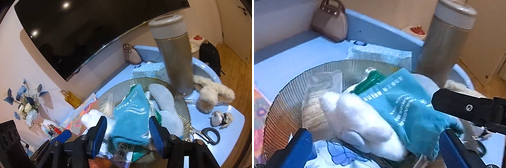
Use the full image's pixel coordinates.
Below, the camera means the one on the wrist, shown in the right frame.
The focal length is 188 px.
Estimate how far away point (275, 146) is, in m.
0.176
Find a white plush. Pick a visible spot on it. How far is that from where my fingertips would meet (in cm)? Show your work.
Where the fingertips would meet: at (373, 129), depth ≈ 13.1 cm
White plush: at (364, 124), depth ≈ 15.4 cm
Ahead = object depth − fingertip depth = 15.4 − 13.1 = 2.3 cm
Right of the fingertips ≈ -0.8 cm
Down from the fingertips ≈ 0.2 cm
Distance = √(ahead² + right² + down²) = √(2.3² + (-0.8)² + 0.2²) = 2.4 cm
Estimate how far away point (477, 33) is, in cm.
195.5
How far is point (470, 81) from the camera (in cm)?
36.9
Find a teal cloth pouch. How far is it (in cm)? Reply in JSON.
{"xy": [406, 108], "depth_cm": 21.8}
